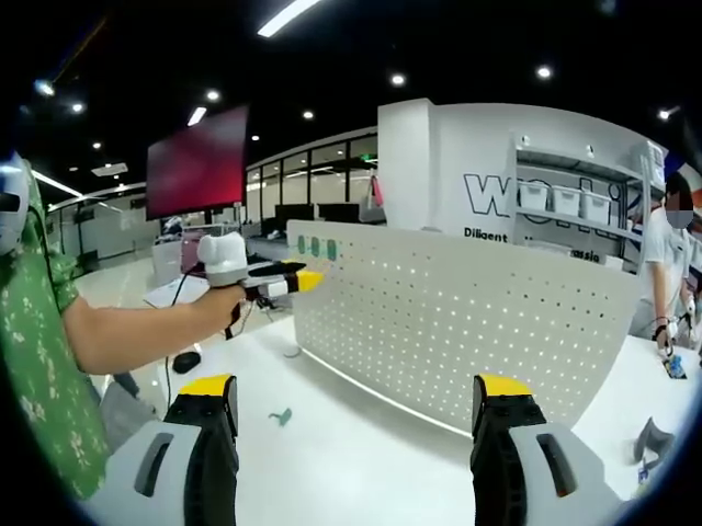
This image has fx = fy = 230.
From where the picture was taken, the surface at (x=476, y=295) is about 29.5 cm away.
The red screen near (x=197, y=162) appears at a camera distance of 61.6 cm.
When the surface at (x=487, y=192) and the white table near (x=351, y=460) are compared by camera distance, the farther is the surface at (x=487, y=192).
From where the picture was taken, the surface at (x=506, y=302) is about 26.7 cm away.
The range from the camera to the surface at (x=418, y=272) is 35.1 cm.
The distance from the camera to the surface at (x=429, y=279) is 34.1 cm.
The range from the camera to the surface at (x=378, y=246) is 39.0 cm.
Seen from the camera, the surface at (x=256, y=286) lies at a depth of 31.9 cm.
